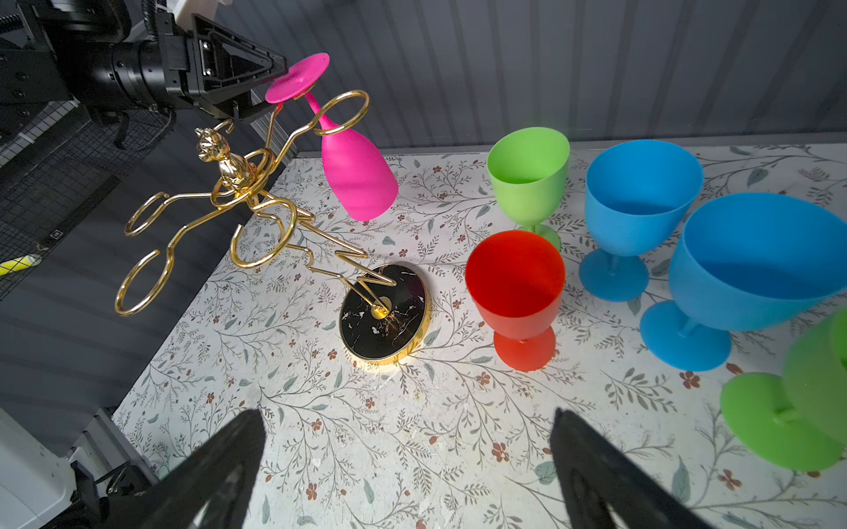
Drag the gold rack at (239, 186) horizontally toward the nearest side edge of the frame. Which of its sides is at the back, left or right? Right
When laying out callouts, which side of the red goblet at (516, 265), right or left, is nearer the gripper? Left
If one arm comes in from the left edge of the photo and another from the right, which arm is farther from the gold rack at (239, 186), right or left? Right
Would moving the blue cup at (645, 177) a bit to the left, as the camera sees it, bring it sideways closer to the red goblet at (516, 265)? Yes
